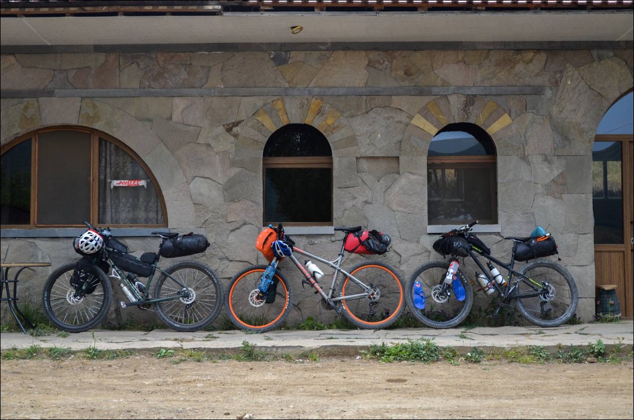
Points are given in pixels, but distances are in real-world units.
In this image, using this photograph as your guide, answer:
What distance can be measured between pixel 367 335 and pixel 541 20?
3.99 meters

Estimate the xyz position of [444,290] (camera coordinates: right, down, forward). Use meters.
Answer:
(1.45, 0.92, 7.80)

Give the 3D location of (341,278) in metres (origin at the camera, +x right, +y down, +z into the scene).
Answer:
(0.29, 0.79, 7.81)

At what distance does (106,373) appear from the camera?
20.2ft

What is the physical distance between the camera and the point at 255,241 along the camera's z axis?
8.21m

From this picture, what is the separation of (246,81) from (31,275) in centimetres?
351

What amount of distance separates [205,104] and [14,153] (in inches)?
98.1

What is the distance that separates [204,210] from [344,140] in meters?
1.89

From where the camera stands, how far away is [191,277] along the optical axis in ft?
26.5

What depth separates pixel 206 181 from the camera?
27.1 feet

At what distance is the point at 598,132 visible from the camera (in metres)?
8.65

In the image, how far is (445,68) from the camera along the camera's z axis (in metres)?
8.34

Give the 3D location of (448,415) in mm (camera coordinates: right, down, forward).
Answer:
(913, 1434, 4758)

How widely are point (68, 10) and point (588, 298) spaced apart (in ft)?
22.1

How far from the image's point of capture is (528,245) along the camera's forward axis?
784cm

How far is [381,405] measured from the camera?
16.6 ft

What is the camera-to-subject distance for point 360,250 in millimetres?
7793

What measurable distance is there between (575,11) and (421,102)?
1.97 m
